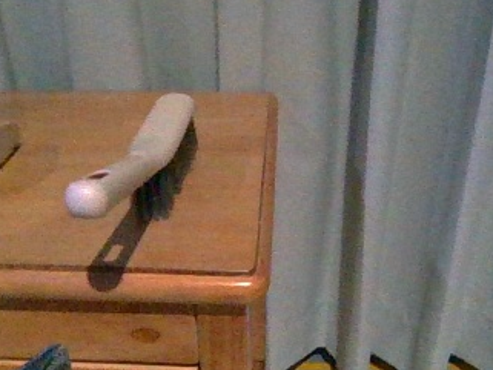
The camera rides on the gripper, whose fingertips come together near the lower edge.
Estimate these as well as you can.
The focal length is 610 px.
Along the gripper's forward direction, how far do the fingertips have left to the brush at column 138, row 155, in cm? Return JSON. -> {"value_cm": 33.2}
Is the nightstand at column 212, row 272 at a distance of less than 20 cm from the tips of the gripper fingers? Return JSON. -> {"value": false}
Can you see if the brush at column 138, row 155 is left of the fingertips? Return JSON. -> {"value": true}
